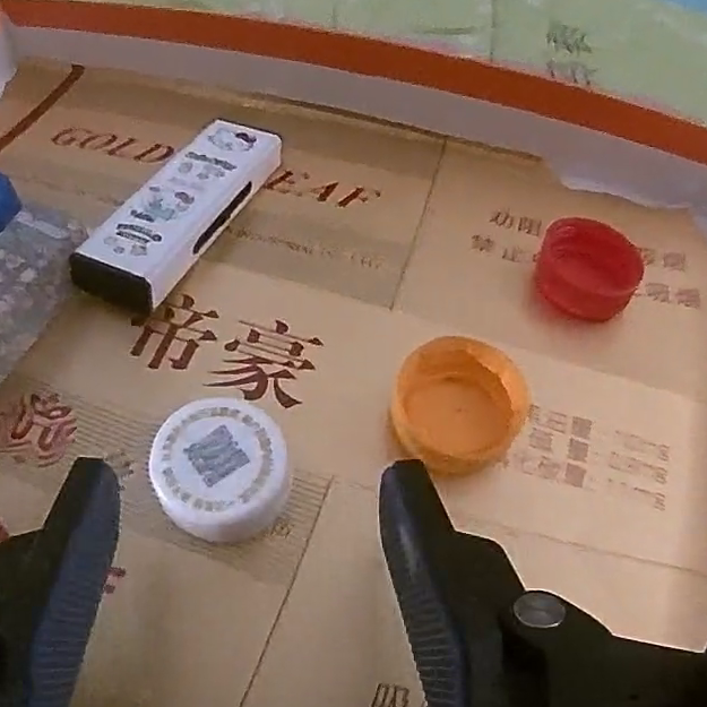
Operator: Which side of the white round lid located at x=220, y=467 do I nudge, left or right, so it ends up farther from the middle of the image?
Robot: right
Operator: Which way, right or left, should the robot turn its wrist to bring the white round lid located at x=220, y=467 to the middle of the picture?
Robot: left
